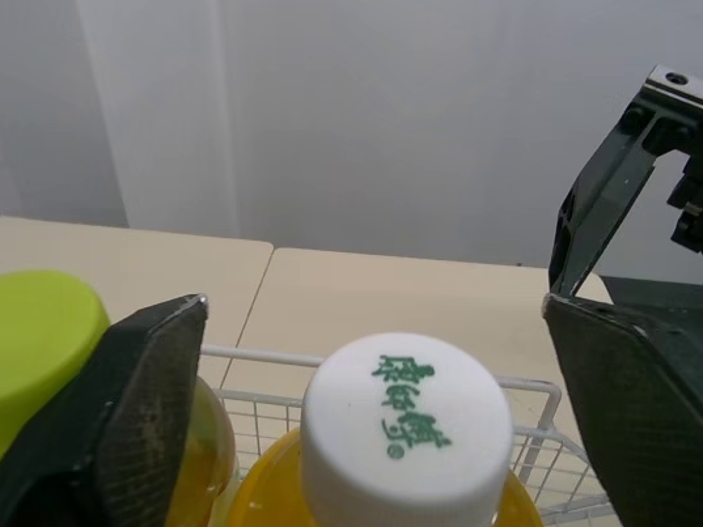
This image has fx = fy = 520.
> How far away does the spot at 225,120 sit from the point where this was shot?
about 106.9 centimeters
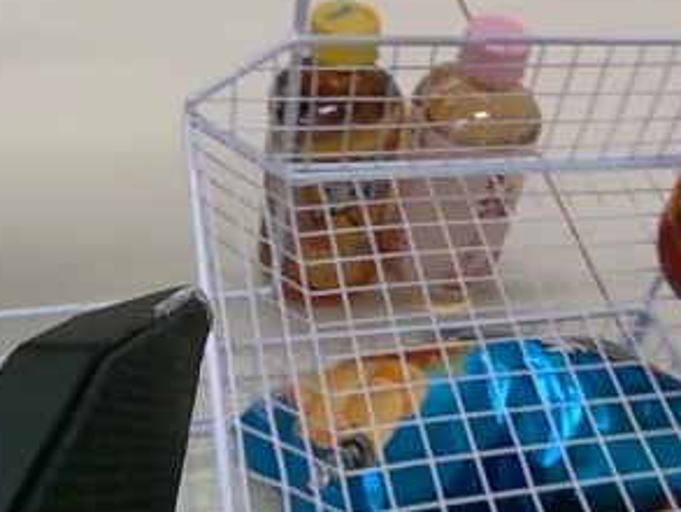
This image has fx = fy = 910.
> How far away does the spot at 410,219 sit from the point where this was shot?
about 40.8 centimeters
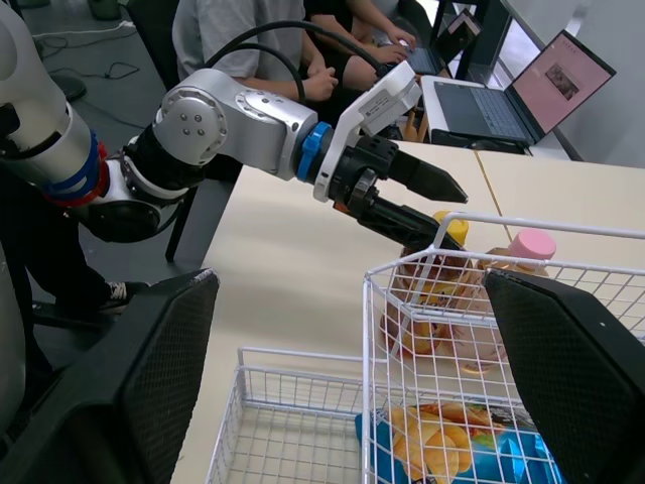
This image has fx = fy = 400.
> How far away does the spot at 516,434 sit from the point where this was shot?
about 23.6 centimeters
